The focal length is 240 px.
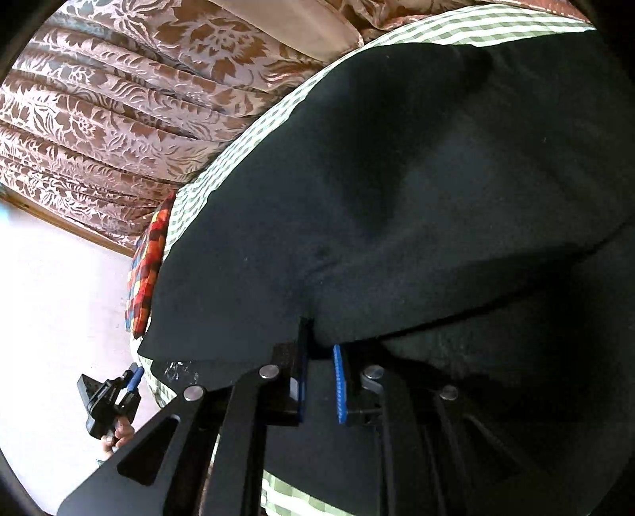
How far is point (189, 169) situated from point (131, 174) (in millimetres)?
218

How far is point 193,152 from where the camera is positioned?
1.572 ft

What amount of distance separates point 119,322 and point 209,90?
5.970 feet

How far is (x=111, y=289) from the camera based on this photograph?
52.87 inches

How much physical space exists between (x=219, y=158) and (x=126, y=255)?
160.0cm

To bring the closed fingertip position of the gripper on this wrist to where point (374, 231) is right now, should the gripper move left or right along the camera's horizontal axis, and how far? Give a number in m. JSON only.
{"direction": "right", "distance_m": 0.028}

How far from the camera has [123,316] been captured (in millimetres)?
1389

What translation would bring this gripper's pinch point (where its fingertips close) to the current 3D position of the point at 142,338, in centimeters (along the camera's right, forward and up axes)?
(-50.3, 41.6, -17.2)

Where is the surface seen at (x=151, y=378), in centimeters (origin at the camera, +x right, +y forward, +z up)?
(-35.1, 38.8, -23.8)

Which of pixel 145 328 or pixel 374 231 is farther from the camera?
pixel 145 328

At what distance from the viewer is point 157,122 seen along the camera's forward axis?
0.368 metres

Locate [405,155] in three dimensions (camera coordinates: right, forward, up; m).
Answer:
(0.049, 0.120, 0.061)

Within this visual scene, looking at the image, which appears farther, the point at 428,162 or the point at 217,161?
the point at 217,161

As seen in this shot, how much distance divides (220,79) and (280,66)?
104 mm

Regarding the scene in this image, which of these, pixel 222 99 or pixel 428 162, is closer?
pixel 428 162

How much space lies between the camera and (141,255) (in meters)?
0.601

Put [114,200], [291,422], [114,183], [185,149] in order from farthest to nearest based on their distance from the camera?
1. [114,200]
2. [114,183]
3. [185,149]
4. [291,422]

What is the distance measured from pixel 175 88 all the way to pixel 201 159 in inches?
9.40

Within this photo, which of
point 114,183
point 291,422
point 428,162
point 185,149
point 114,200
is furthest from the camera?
point 114,200

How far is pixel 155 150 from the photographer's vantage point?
16.75 inches

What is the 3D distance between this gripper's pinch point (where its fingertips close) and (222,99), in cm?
43.5

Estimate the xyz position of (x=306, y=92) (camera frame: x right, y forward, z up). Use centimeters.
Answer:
(-1.6, 28.5, 24.7)

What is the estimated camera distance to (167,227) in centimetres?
59.9

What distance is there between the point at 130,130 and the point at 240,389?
581mm

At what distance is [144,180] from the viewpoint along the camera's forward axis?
0.574 metres

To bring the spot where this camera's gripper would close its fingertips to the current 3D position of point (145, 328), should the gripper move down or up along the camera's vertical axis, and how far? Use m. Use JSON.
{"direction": "down", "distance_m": 0.128}

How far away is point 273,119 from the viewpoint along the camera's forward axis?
334 mm
